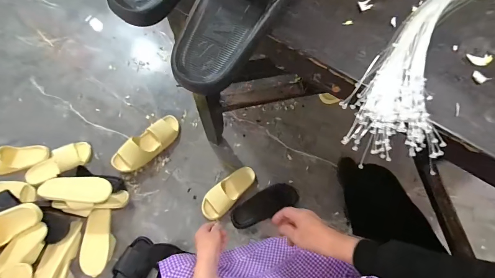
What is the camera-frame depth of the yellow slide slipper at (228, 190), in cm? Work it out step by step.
Edges: (203, 216), (251, 168)
Actual size across the view ≈ 26.5 cm
Size in pixels = √((251 - 203)² + (216 - 168)²) = 68 px
Focal length ≈ 290 px
Distance from the camera = focal length × actual size / size in pixels = 290 × 26.5 / 68 = 113.0 cm
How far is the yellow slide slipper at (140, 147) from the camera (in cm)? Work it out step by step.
Edges: (115, 168), (178, 121)
Actual size across the view ≈ 32.0 cm
Size in pixels = √((178 - 115)² + (168 - 121)²) = 79 px
Distance from the camera = focal length × actual size / size in pixels = 290 × 32.0 / 79 = 117.5 cm
